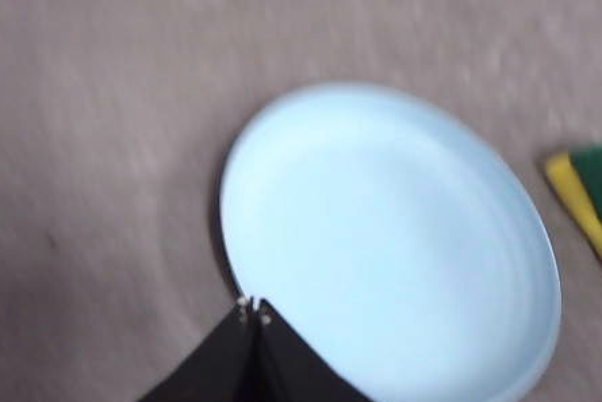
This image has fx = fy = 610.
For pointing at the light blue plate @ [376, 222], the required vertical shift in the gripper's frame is down.
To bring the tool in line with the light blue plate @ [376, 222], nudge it right.
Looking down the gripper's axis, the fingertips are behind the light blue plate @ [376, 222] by 23 cm.
